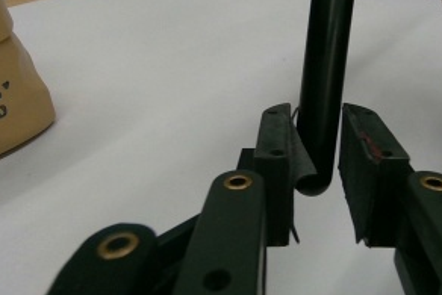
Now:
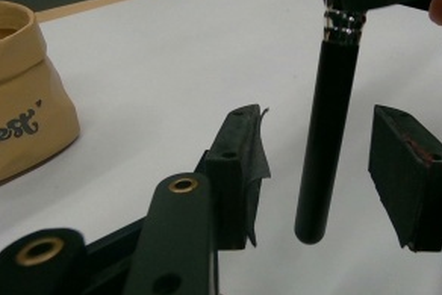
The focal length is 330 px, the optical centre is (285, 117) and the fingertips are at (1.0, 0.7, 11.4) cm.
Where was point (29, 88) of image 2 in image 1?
out of view
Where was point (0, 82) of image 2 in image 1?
out of view
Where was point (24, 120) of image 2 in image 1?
out of view
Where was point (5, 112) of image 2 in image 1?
out of view
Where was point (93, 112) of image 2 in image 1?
[69, 97]
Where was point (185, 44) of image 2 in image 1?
[169, 27]
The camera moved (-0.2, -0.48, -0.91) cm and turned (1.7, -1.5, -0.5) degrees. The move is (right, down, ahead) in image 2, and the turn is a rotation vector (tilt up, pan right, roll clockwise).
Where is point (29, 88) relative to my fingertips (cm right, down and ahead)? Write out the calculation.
Same point in image 1: out of view, so can't triangulate
Estimated depth ~ 17.0 cm
Right of the camera = (x - centre x) * depth / focal length = (29 - 285) * 17.0 / 330 = -13.2 cm
Down from the camera = (y - centre y) * depth / focal length = (88 - 117) * 17.0 / 330 = -1.5 cm
Offset = (right, down, depth) - fingertips = (-13.2, -1.5, 17.0) - (1.0, 0.7, 11.4) = (-14.2, -2.2, 5.6) cm
Between the fingers? no
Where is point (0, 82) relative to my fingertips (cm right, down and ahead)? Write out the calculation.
Same point in image 1: out of view, so can't triangulate
Estimated depth ~ 15.8 cm
Right of the camera ~ -13.8 cm
Down from the camera ~ -1.7 cm
Offset = (right, down, depth) - fingertips = (-13.8, -1.7, 15.8) - (1.0, 0.7, 11.4) = (-14.8, -2.4, 4.4) cm
Between the fingers? no
